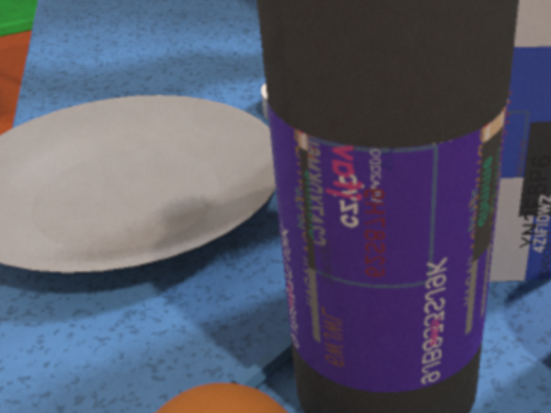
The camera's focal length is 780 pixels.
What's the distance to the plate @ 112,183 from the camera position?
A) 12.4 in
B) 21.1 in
B
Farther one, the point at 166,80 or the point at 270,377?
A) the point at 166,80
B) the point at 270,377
A
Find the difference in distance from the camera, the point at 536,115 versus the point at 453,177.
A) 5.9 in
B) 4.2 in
B
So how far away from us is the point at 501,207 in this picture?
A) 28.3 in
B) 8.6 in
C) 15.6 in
C
